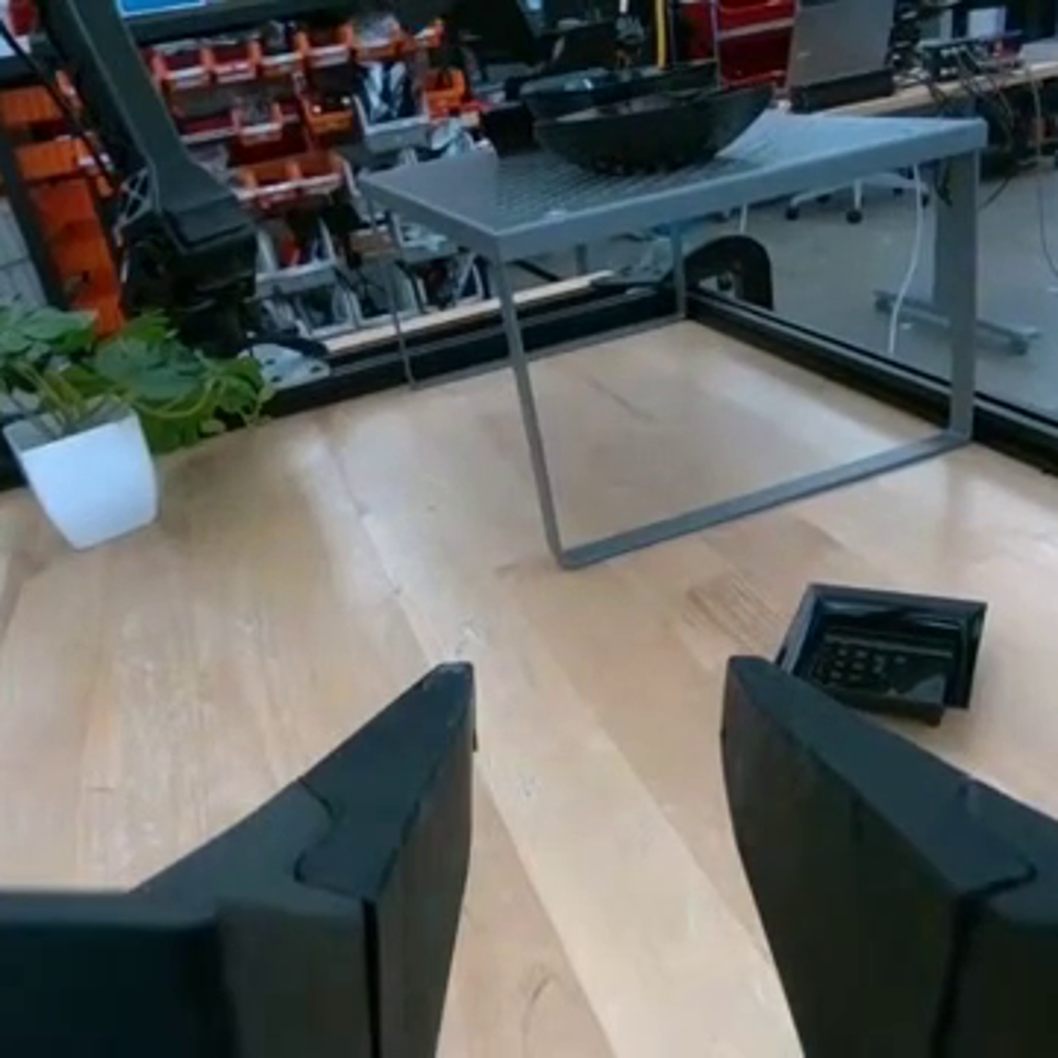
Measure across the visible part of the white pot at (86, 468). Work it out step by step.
Physical size ~ 6.4 cm
Opposite edges: (34, 491), (148, 453)
Size in pixels = sqrt((148 - 34)**2 + (491 - 453)**2) = 120 px
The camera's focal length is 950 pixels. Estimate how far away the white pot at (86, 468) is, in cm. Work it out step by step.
Distance from the camera = focal length * physical size / size in pixels = 950 * 6.4 / 120 = 50.7 cm
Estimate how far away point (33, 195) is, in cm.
236.7
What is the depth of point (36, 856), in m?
0.329
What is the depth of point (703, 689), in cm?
35.0
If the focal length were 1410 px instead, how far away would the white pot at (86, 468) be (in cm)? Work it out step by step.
Distance from the camera = focal length * physical size / size in pixels = 1410 * 6.4 / 120 = 75.2 cm
